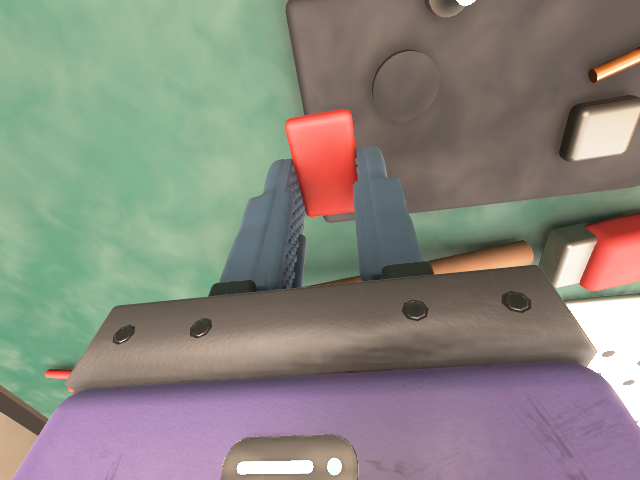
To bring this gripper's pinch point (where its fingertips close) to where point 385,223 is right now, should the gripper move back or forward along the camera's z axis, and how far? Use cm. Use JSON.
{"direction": "back", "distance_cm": 5.5}

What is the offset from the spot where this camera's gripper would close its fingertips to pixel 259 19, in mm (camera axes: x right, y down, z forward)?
(-37, -93, 27)

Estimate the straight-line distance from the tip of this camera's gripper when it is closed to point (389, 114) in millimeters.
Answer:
69

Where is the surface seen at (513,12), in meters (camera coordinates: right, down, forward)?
(0.097, -0.114, 0.163)

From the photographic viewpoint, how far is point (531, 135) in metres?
0.20

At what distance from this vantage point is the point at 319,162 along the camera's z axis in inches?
5.53

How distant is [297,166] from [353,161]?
2.5 centimetres

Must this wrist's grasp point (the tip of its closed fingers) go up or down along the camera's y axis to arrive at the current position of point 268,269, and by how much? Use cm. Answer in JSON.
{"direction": "down", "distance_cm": 3.6}

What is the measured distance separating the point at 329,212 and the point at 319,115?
45 millimetres

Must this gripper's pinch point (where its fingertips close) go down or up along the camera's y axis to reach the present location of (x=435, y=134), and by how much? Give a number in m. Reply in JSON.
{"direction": "up", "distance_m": 0.037}

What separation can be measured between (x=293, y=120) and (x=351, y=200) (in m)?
0.04

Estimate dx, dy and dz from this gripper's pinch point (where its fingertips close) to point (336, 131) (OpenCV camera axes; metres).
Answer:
(0.003, -0.016, -0.019)

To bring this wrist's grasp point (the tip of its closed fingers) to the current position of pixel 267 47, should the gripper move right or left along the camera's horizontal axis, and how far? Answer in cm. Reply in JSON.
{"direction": "left", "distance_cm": 3.4}

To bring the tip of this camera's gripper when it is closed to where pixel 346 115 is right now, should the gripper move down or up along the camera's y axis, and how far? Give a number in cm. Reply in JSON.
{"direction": "up", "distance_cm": 2.1}

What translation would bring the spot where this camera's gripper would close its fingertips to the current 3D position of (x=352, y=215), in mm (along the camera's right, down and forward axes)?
(20, 10, 87)

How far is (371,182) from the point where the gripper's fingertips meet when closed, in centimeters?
4.0

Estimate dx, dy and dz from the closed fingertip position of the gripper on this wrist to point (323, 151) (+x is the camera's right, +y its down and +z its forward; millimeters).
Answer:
(-3, -10, -14)

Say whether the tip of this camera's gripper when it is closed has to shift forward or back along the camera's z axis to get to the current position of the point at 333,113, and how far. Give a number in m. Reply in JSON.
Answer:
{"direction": "back", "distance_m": 0.021}

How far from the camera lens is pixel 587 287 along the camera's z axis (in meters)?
0.24

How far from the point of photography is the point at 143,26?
182mm
